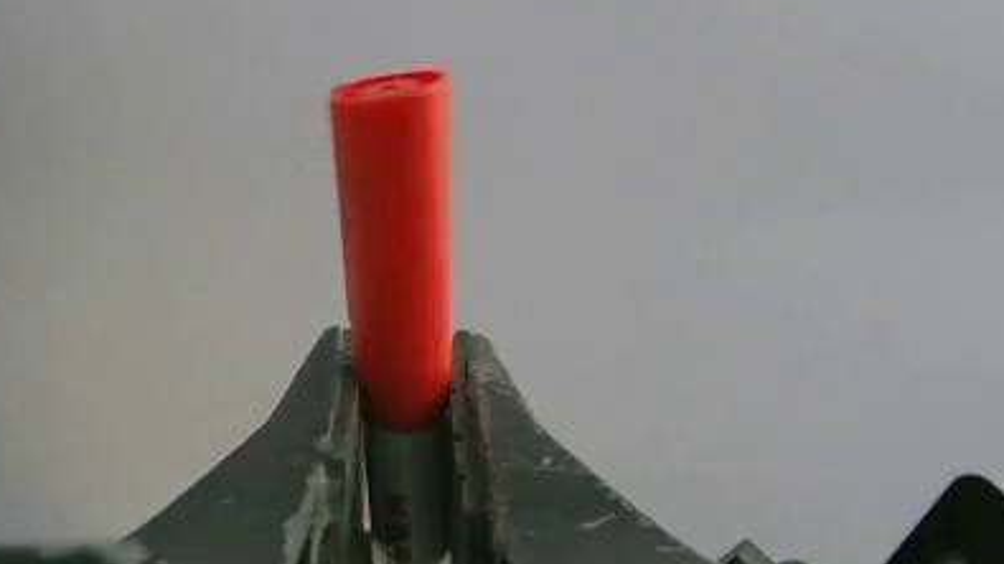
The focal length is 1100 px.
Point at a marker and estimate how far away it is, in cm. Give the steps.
Location: (395, 105)
Edge pixels: (351, 349), (451, 348)
Size in pixels = √((451 - 351)² + (349 - 348)²) = 100 px
Real size ≈ 1.1 cm
Depth = focal length · real size / size in pixels = 1100 · 1.1 / 100 = 12.1 cm
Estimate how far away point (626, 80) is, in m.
0.779
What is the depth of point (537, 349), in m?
0.794
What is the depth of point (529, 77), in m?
0.793
